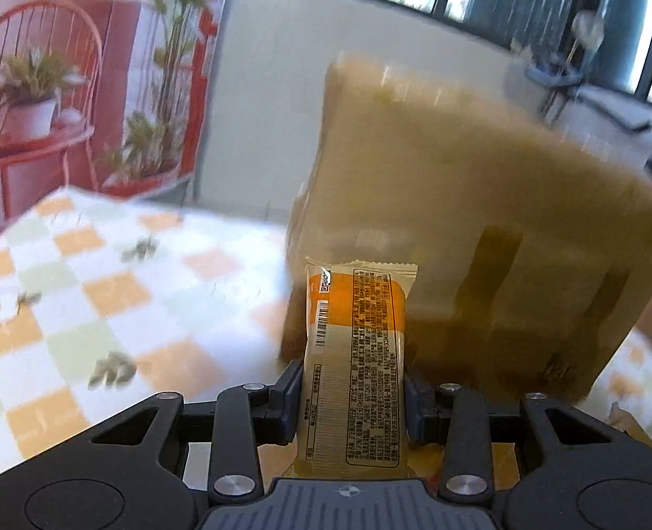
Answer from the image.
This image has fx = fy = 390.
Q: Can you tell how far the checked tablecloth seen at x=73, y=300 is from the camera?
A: 0.299 metres
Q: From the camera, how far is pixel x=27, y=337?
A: 0.246 metres
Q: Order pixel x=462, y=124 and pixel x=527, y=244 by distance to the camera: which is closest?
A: pixel x=462, y=124
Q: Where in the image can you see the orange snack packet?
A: x=354, y=341
